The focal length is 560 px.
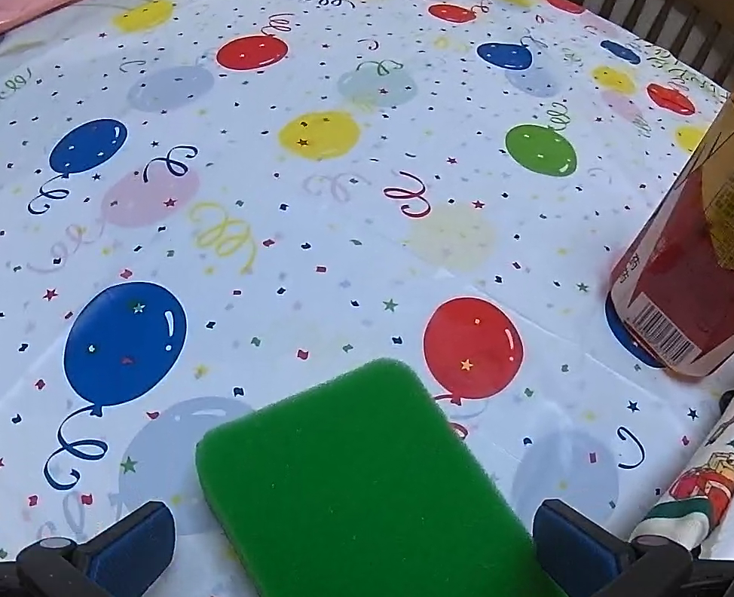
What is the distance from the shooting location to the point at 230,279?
21.4 centimetres

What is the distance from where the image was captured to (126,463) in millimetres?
163

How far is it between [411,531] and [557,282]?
14.5 centimetres

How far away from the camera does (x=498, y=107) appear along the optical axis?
0.33 metres

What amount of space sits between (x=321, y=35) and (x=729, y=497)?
346 millimetres

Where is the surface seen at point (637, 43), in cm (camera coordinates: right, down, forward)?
(25.8, -25.4, 46.3)

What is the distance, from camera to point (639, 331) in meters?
0.22

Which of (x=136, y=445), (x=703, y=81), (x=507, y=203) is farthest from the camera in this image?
(x=703, y=81)

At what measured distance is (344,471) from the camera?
0.14 metres

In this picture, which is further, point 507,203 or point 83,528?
point 507,203

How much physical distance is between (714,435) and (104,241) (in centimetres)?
24.8

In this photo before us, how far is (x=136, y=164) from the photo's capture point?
248 mm

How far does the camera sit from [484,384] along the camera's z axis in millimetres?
201

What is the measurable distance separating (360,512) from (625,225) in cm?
21.8

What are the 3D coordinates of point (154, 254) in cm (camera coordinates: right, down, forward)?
(-8.5, -1.9, 21.6)

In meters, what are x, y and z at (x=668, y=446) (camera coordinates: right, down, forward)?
(0.120, 0.055, 0.196)

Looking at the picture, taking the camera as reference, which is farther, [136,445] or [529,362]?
[529,362]

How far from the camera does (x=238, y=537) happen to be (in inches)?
5.06

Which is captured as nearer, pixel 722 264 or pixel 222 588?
pixel 222 588

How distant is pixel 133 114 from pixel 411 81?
6.42 inches

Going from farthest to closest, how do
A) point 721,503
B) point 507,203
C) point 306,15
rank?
point 306,15 > point 507,203 > point 721,503

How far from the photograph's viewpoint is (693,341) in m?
0.20

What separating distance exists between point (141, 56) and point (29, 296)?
0.629 feet
